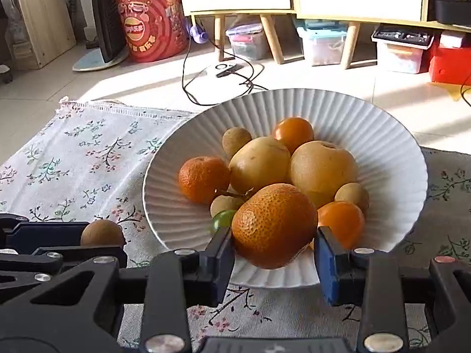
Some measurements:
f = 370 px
Does moving the bowl @ (x=387, y=131) to the image centre require decreasing its x-coordinate? -> yes
Is pulling the brown fruit @ (x=102, y=234) to the right in the photo a way to move it away from the orange @ (x=275, y=225)? -> no
Tap the brown fruit @ (x=102, y=234) on its right side, camera view. Does the brown fruit @ (x=102, y=234) end up farther or closer, relative to the orange @ (x=275, y=225)? -> farther
